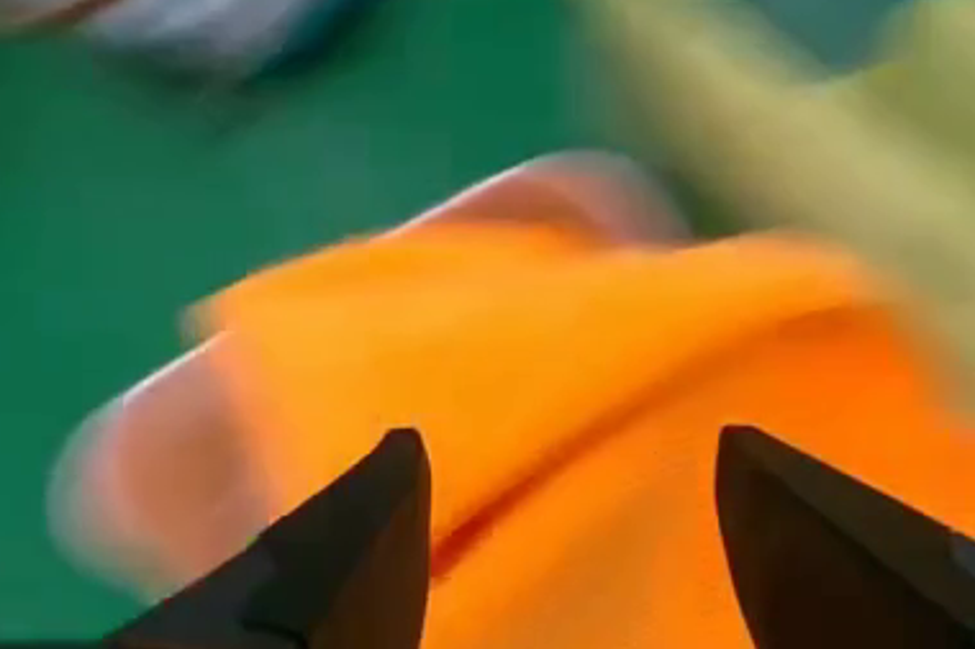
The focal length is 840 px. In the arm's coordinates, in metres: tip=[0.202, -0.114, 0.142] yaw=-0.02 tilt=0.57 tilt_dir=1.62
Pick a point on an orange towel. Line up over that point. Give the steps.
Orange towel: at (696, 445)
Spot straight below the gripper: (545, 504)
Gap right in the image: about 0.028 m
Gap up in the image: about 0.010 m
Image right, in the arm's axes = (cos(yaw), sin(yaw)) = (cos(-0.02), sin(-0.02)) = (1.000, -0.020)
Image up, in the arm's axes = (-sin(yaw), cos(yaw)) = (0.020, 1.000)
Move = gap right * image right + gap up * image up = 0.028 * (1.000, -0.020) + 0.010 * (0.020, 1.000) = (0.028, 0.009) m
Goal = tip + move = (0.202, -0.114) + (0.028, 0.009) = (0.230, -0.105) m
Distance to move = sqrt(0.028^2 + 0.009^2) = 0.029 m
Already lined up (within 0.02 m)? 0.029 >= 0.02, so no
